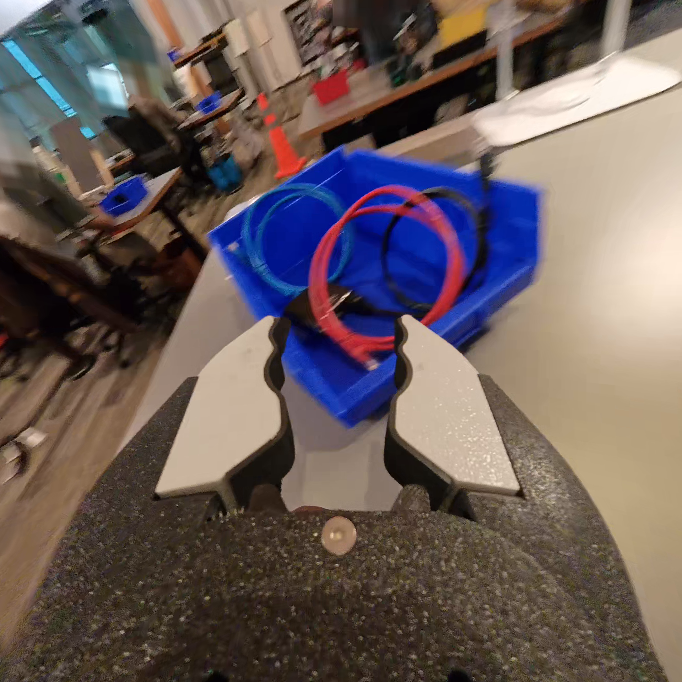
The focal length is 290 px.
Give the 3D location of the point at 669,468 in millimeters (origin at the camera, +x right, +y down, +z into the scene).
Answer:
(196, 76, 170)

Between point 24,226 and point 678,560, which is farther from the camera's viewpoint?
point 24,226

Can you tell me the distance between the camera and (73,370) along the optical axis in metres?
2.127

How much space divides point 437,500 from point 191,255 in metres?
2.609

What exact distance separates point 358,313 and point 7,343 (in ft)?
12.969

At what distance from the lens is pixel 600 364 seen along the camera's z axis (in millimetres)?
216

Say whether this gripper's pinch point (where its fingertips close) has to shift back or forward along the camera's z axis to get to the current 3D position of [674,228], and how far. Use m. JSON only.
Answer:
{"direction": "forward", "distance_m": 0.117}

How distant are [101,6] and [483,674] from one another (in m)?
7.868

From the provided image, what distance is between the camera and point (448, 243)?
0.247m

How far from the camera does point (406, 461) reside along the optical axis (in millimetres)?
70

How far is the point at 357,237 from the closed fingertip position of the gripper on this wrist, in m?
0.317

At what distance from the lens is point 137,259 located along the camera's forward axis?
6.847ft

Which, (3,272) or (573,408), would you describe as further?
(3,272)

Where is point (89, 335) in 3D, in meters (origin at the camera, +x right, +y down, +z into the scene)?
(-2.162, -0.047, 2.458)

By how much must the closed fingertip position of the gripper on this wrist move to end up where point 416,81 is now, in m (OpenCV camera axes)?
(0.352, -1.195, 1.183)

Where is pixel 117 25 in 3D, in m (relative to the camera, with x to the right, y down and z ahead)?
(-3.596, -5.062, 4.594)

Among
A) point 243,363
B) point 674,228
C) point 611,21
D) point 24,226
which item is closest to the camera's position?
point 243,363

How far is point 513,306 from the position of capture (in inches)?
10.63

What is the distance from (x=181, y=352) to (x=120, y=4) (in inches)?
294.57

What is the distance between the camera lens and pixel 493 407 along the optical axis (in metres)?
0.080

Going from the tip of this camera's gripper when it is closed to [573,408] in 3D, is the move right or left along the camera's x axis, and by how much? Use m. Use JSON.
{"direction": "right", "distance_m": 0.167}

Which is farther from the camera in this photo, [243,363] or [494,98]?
[494,98]

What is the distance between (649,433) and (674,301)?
0.388ft

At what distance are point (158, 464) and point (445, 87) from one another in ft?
6.209

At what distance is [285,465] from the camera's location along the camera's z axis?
0.077 m

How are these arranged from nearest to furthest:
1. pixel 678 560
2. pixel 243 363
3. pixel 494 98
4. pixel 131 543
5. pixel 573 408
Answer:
pixel 131 543 → pixel 243 363 → pixel 678 560 → pixel 573 408 → pixel 494 98

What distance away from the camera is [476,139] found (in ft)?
1.576
